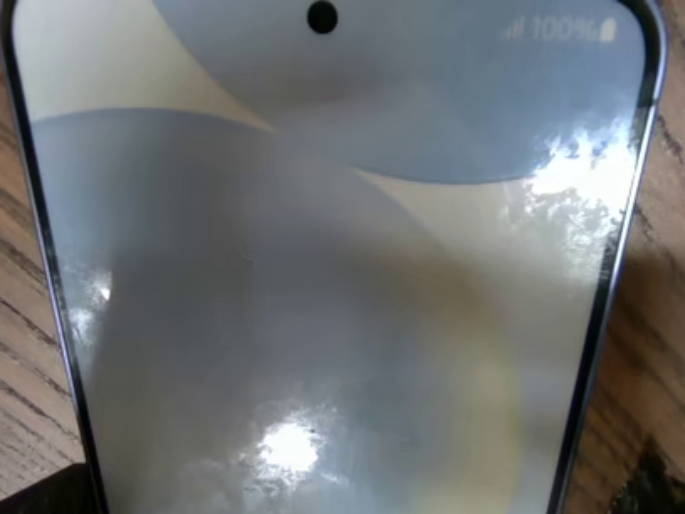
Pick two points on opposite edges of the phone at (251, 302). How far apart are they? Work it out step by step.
Physical span ~ 7.4 cm
Edges: (54, 302), (610, 302)
Apparent span = 610 - 54 = 556 px
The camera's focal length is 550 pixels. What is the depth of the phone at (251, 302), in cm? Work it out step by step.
Distance = focal length * physical span / apparent span = 550 * 7.4 / 556 = 7.3 cm
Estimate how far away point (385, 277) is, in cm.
6.9
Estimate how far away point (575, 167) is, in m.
0.063
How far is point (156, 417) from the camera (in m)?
0.080
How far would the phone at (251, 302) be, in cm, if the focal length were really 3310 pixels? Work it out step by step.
Distance = focal length * physical span / apparent span = 3310 * 7.4 / 556 = 44.1 cm
